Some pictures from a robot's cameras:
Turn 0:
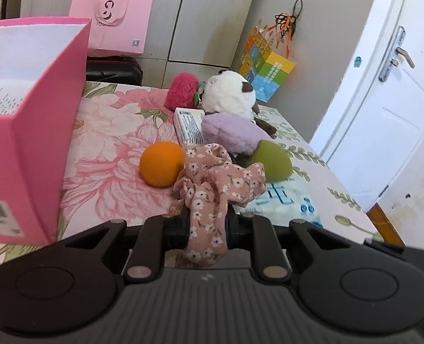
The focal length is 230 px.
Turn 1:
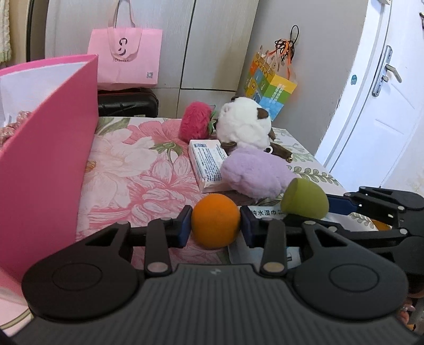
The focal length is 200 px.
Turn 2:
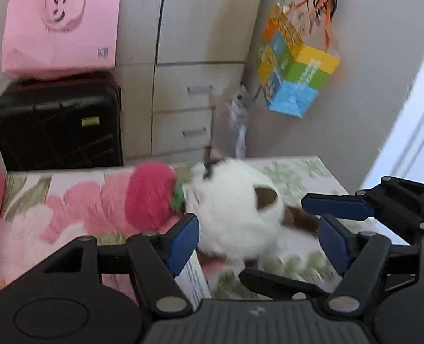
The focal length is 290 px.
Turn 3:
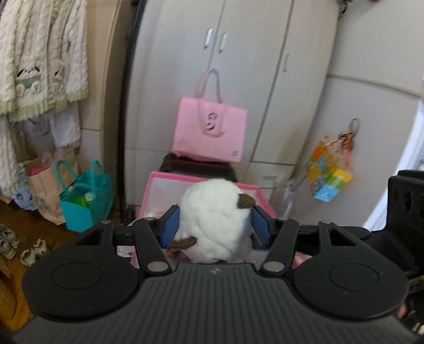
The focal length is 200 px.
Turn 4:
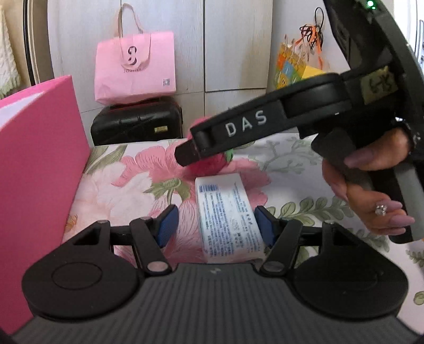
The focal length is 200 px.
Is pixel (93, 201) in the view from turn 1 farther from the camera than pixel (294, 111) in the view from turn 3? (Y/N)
N.
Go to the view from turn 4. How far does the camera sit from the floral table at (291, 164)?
Roughly 22.5 centimeters.
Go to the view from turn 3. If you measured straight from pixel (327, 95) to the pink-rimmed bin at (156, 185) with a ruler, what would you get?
Roughly 112.6 centimeters.
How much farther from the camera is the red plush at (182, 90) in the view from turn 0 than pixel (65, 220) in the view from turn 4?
16.1 centimeters.
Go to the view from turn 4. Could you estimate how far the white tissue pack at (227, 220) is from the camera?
Roughly 13.7 centimeters.
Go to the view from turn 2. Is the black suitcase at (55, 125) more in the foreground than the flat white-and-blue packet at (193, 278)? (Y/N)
N.
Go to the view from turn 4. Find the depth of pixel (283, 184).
Roughly 19.7 centimeters.
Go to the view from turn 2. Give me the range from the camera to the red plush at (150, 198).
Roughly 21.9 centimeters.
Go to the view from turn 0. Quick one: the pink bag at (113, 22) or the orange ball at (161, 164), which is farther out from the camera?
The pink bag.
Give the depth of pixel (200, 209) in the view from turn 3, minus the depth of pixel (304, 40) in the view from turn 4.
-42.4 centimeters.
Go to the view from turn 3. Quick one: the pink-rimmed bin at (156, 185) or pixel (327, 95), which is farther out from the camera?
Pixel (327, 95).
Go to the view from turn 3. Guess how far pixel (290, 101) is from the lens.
Roughly 100.6 centimeters.
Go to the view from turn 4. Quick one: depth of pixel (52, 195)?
Roughly 12.6 centimeters.
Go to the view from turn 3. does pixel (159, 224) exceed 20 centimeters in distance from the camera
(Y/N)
N.
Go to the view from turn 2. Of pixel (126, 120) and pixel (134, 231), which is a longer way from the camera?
Pixel (126, 120).
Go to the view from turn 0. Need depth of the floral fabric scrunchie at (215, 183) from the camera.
Roughly 13.1 centimeters.
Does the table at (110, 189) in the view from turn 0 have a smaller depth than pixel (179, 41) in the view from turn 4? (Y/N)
Y.
